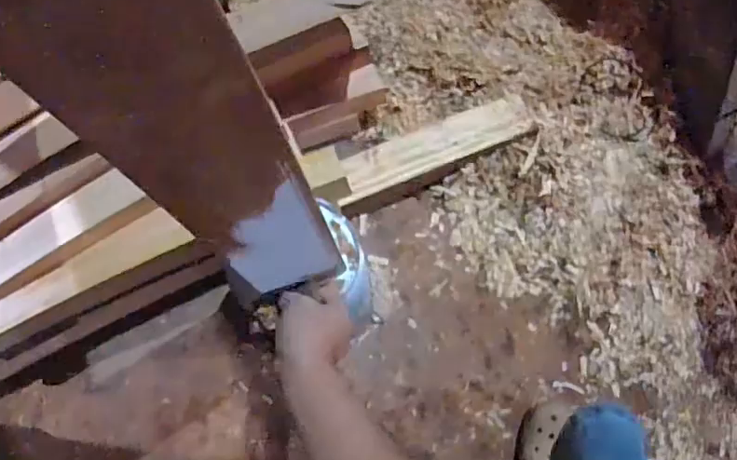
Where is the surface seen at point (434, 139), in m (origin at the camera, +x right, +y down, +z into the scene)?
(0.104, -0.142, 0.886)

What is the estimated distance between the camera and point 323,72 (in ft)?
2.747

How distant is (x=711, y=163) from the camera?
0.880 meters

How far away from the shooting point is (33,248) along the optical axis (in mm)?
769

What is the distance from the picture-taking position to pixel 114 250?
753 millimetres

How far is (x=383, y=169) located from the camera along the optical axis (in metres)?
0.857

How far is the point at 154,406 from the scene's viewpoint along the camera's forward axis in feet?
2.694

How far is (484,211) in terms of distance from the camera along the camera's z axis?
2.955ft

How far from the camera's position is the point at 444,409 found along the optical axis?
804mm

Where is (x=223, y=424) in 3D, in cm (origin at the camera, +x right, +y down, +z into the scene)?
(-21.4, 28.7, 79.9)

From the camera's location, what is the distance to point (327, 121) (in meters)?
0.862
